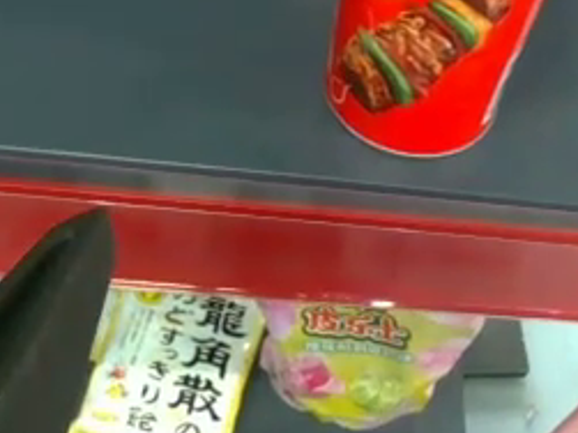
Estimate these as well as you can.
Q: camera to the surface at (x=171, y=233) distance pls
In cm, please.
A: The camera is 26.5cm from the surface at (x=171, y=233).
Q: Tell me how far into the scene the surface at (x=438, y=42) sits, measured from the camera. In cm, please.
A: It's roughly 22.8cm from the lens.
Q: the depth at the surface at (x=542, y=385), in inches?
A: I'd say 49.1in.
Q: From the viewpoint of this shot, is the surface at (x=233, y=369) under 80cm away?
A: yes
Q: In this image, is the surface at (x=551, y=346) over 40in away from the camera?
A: yes
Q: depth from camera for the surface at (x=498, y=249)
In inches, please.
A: Roughly 10.6in from the viewpoint.
